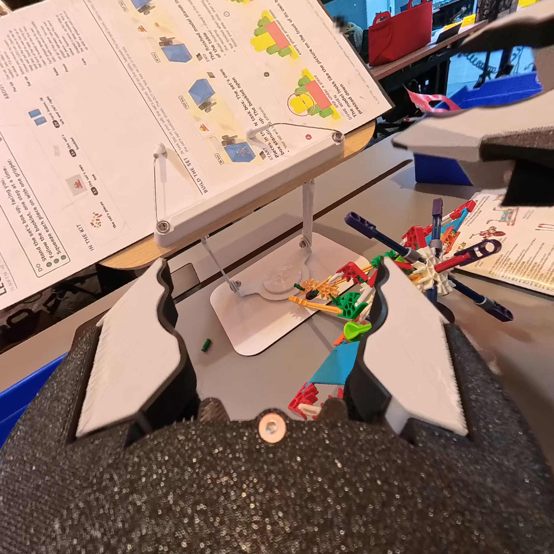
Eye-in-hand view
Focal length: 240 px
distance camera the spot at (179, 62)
around 252 millimetres
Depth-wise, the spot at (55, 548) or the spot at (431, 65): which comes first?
the spot at (55, 548)
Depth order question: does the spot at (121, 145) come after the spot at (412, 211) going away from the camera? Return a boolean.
false
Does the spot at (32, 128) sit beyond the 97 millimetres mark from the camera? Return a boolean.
true
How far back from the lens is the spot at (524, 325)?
around 221 millimetres
